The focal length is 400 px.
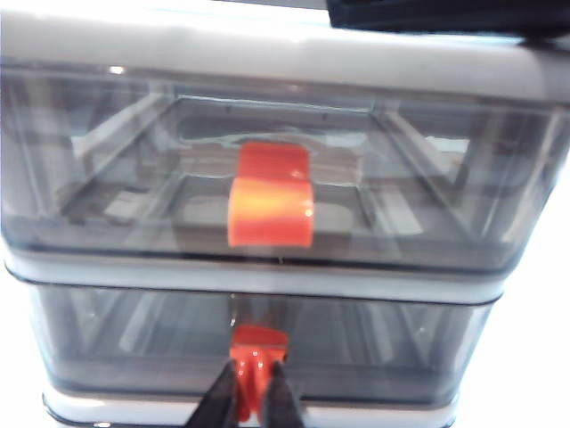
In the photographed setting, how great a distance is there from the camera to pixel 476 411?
187 millimetres

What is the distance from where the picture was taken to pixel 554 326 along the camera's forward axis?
24.5 centimetres

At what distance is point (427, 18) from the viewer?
0.091 m

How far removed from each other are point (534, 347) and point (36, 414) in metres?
0.250

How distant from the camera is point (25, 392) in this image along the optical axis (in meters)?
0.177

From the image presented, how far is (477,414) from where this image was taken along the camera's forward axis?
18.6cm

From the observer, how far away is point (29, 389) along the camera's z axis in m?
0.179

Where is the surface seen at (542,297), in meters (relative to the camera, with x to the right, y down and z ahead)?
(0.167, 0.055, 0.271)

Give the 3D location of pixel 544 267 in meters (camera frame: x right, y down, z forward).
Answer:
(0.189, 0.039, 0.305)

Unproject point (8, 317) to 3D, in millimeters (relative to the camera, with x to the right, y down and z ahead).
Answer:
(-153, 55, 219)

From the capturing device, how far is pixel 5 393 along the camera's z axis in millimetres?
177

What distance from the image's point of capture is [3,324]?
0.703 feet

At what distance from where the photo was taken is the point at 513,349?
0.225 meters
